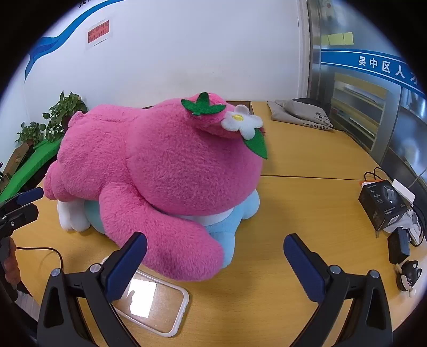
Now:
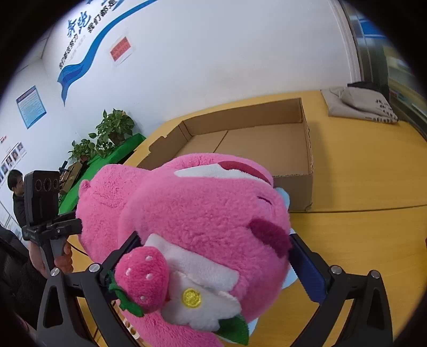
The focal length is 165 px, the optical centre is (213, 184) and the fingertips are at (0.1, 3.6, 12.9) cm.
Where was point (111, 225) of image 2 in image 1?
[118, 133]
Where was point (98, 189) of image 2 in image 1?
[102, 113]
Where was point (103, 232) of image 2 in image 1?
[107, 141]
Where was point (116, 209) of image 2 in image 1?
[125, 122]
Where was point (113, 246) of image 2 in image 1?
[118, 150]
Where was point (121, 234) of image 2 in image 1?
[135, 134]
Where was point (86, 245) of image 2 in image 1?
[75, 163]
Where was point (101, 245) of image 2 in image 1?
[102, 153]
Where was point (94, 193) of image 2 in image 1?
[97, 116]
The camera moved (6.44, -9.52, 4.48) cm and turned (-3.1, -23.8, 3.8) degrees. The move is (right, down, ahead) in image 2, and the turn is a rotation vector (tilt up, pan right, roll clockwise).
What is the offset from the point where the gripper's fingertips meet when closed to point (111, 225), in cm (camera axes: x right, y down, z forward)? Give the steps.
Match in image 1: (118, 133)
Lens distortion: too large to triangulate
Depth by eye ≈ 13.2 cm
Right of the camera ≈ -9.8 cm
Down from the camera ≈ 3.9 cm
From the fingertips = (right, down, depth) - fingertips = (-9.8, 3.9, 13.2) - (0.1, 3.6, 12.9) = (-9.9, 0.3, 0.3) cm
Between the fingers? no
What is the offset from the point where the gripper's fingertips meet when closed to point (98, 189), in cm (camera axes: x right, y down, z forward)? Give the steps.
Match in image 1: (102, 113)
Lens distortion: large, but it mostly cancels out here
Corrected for the turn = (102, 113) rotated by (3.1, 23.8, -3.8) degrees = (178, 119)
Parallax in x = 178 - 98 = 80 px
Pixels from centre = 178 - 213 = -35 px
Depth = (focal length * move right - pixels from centre * move ahead) / parallax = (165 * 6.44 - (-35) * 4.48) / 80 = (1062.6 - (-156.8)) / 80 = 1219.4 / 80 = 15.2 cm
Right of the camera ≈ -12.9 cm
Down from the camera ≈ 0.6 cm
From the fingertips = (right, down, depth) - fingertips = (-12.9, 0.6, 15.2) - (0.1, 3.6, 12.9) = (-13.0, -3.0, 2.3) cm
Between the fingers? no
